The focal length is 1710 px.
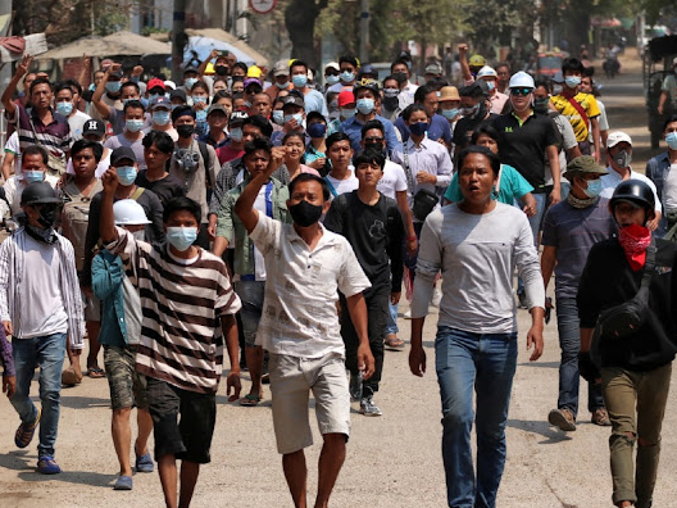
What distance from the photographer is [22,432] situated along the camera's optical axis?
10.2 metres

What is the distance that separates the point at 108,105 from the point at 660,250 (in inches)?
511

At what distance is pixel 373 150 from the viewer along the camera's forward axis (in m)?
12.5

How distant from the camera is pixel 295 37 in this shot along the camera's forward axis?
151 feet

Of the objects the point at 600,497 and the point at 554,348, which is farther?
the point at 554,348

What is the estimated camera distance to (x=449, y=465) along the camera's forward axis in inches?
316

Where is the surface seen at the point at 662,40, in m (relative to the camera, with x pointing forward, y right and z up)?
(35.63, 6.72, 4.43)

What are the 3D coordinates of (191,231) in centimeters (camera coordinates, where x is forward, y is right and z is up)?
(802, -69, 11)

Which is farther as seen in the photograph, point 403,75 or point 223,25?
point 223,25

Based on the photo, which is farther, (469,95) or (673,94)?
(673,94)

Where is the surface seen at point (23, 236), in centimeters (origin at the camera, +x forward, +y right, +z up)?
(973, -180, 10)

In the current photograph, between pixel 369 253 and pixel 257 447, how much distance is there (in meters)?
1.49

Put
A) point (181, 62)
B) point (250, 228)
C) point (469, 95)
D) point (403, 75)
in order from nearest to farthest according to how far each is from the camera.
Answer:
point (250, 228) → point (469, 95) → point (403, 75) → point (181, 62)

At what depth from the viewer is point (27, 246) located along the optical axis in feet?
31.9

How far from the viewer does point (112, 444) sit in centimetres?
1058

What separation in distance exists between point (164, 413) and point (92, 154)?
3939 mm

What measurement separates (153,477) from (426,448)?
5.73 ft

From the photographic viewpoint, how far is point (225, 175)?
1248cm

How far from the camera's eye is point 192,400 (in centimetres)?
814

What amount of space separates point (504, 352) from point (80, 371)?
4.53m

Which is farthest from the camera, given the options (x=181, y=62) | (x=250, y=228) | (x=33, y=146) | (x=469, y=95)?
(x=181, y=62)

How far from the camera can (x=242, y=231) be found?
11.7m

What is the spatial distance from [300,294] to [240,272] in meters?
3.58
